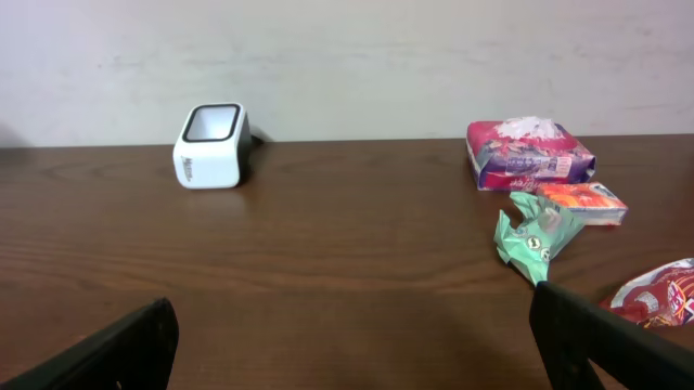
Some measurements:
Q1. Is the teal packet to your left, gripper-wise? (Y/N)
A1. N

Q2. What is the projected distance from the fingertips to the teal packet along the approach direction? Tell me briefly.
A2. 19.8 centimeters ahead.

